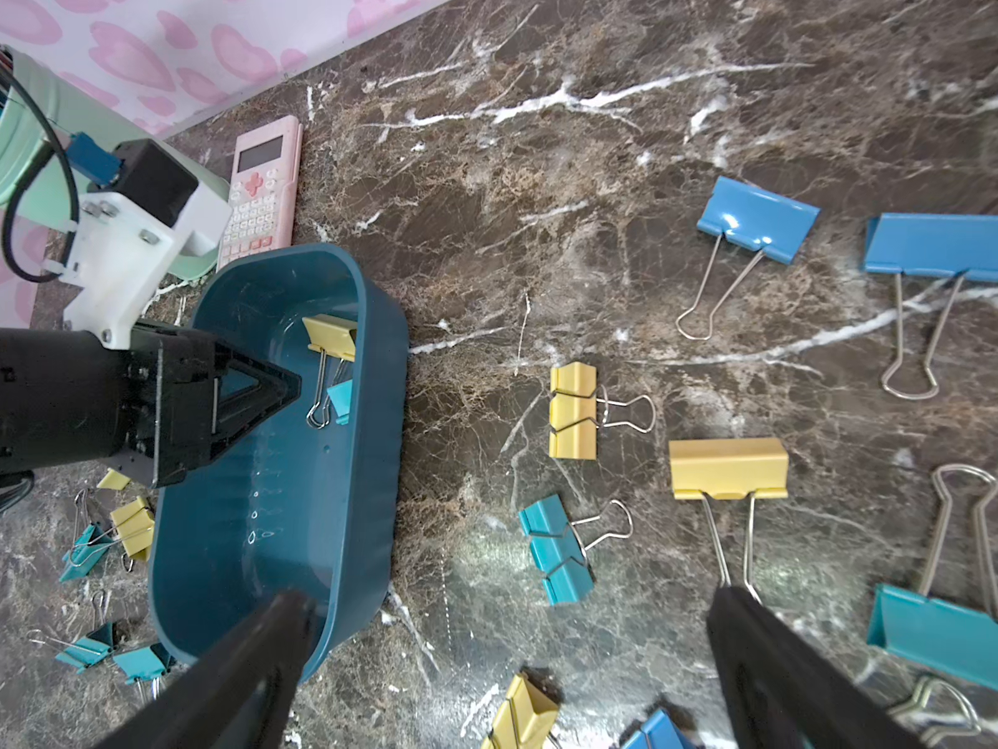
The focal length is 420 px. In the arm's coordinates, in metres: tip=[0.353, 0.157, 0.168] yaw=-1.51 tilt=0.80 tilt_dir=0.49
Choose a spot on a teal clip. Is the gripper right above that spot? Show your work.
Teal clip: pixel (559, 550)
Going straight down, the gripper lands at: (614, 542)
Error right in the picture ≈ -0.026 m
Error up in the picture ≈ -0.003 m
Picture right, in the arm's axes = (cos(yaw), sin(yaw)) = (cos(-1.51), sin(-1.51)) = (0.061, -0.998)
Picture up, in the arm's axes = (-sin(yaw), cos(yaw)) = (0.998, 0.061)
Move = error right × picture right + error up × picture up = -0.026 × (0.061, -0.998) + (-0.003) × (0.998, 0.061) = (-0.005, 0.026) m
New position = tip + move = (0.353, 0.157) + (-0.005, 0.026) = (0.348, 0.183) m
Distance to move = √((-0.005)² + 0.026²) = 0.026 m
Lined up (within 0.02 m)? 0.026 ≥ 0.02, so no
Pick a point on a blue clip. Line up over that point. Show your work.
Blue clip: pixel (991, 651)
Going straight down, the gripper lands at: (614, 542)
Error right in the picture ≈ 0.144 m
Error up in the picture ≈ -0.030 m
Picture right, in the arm's axes = (cos(yaw), sin(yaw)) = (cos(-1.51), sin(-1.51)) = (0.061, -0.998)
Picture up, in the arm's axes = (-sin(yaw), cos(yaw)) = (0.998, 0.061)
Move = error right × picture right + error up × picture up = 0.144 × (0.061, -0.998) + (-0.030) × (0.998, 0.061) = (-0.021, -0.146) m
New position = tip + move = (0.353, 0.157) + (-0.021, -0.146) = (0.332, 0.011) m
Distance to move = √((-0.021)² + (-0.146)²) = 0.148 m
Lined up before moving (within 0.02 m)? 0.148 ≥ 0.02, so no
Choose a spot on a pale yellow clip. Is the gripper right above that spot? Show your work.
Pale yellow clip: pixel (330, 331)
Going straight down, the gripper lands at: (614, 542)
Error right in the picture ≈ -0.198 m
Error up in the picture ≈ 0.132 m
Picture right, in the arm's axes = (cos(yaw), sin(yaw)) = (cos(-1.51), sin(-1.51)) = (0.061, -0.998)
Picture up, in the arm's axes = (-sin(yaw), cos(yaw)) = (0.998, 0.061)
Move = error right × picture right + error up × picture up = -0.198 × (0.061, -0.998) + 0.132 × (0.998, 0.061) = (0.120, 0.206) m
New position = tip + move = (0.353, 0.157) + (0.120, 0.206) = (0.473, 0.363) m
Distance to move = √(0.120² + 0.206²) = 0.238 m
Lined up (within 0.02 m)? 0.238 ≥ 0.02, so no
